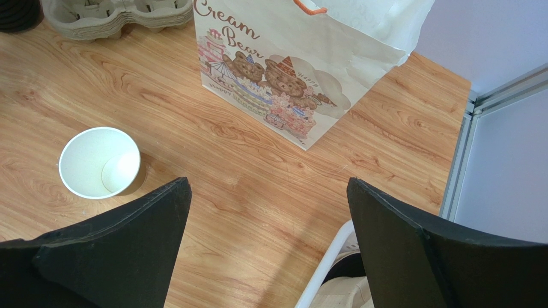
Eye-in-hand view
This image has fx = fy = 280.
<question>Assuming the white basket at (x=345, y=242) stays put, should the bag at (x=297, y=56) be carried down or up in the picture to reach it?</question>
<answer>Down</answer>
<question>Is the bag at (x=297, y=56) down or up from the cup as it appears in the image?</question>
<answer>Up</answer>
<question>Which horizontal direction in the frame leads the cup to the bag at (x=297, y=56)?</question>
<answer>Right</answer>
